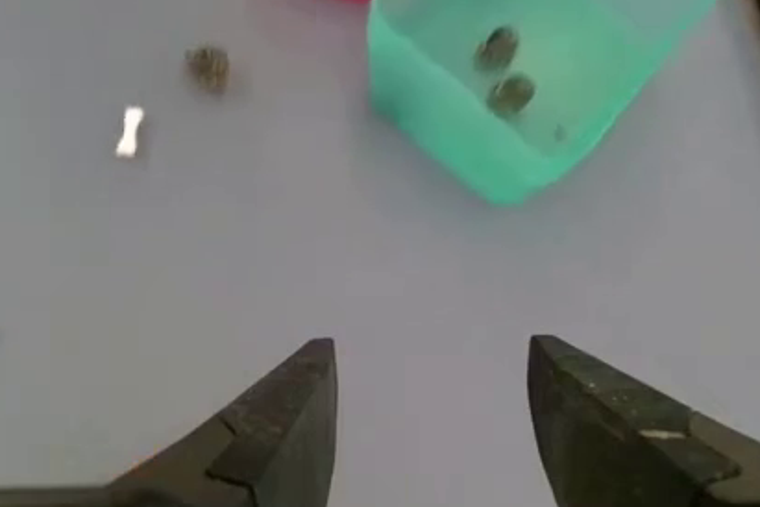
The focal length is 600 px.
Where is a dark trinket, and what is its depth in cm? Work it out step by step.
Position in the image: (496, 50)
Endpoints: (480, 68), (514, 34)
Size in the image = √((514 − 480)² + (68 − 34)²) = 48 px
Actual size ≈ 2.7 cm
Distance from the camera = focal length × actual size / size in the image = 600 × 2.7 / 48 = 33.8 cm
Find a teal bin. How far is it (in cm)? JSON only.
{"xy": [603, 2], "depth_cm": 38.8}
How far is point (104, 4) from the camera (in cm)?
33.1
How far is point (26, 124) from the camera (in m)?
0.30
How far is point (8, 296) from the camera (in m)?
0.27
